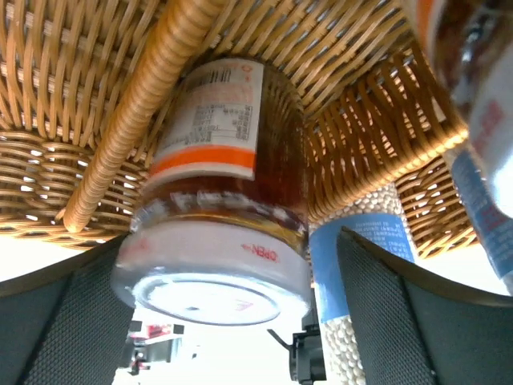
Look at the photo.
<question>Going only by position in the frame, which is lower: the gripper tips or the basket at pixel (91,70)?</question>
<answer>the gripper tips</answer>
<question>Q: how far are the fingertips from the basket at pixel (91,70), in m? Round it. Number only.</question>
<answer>0.10</answer>
